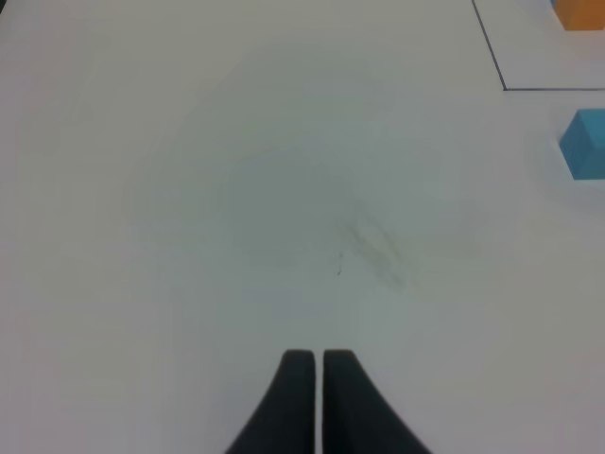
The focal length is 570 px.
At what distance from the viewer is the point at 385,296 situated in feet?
1.296

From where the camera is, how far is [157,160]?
46.0 centimetres

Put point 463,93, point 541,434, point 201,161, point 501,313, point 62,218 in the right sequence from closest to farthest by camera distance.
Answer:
point 541,434 → point 501,313 → point 62,218 → point 201,161 → point 463,93

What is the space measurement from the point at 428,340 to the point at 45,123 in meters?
0.351

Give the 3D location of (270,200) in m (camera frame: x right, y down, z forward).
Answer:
(-0.024, -0.019, 0.440)

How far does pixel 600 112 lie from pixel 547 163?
5.3 cm

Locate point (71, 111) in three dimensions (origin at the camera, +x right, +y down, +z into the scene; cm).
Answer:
(-19.4, -9.5, 48.9)

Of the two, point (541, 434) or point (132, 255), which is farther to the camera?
point (132, 255)

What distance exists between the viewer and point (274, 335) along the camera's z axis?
0.376 meters

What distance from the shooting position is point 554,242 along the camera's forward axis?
424 millimetres

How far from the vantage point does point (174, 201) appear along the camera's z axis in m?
0.437

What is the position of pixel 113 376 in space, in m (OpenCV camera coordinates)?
(-0.116, 0.094, 0.357)

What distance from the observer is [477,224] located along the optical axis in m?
0.432

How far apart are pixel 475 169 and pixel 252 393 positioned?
0.250m

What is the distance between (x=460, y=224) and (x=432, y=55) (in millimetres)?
194

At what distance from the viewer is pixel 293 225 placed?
42.7 centimetres

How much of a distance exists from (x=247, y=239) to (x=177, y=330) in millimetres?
83

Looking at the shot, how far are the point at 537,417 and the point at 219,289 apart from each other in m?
0.215

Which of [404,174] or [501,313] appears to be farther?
[404,174]

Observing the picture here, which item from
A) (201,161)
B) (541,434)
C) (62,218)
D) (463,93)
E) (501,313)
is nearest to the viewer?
(541,434)

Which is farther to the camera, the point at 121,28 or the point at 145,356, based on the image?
the point at 121,28

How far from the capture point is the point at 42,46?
0.536 metres

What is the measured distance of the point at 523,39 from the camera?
1.836ft
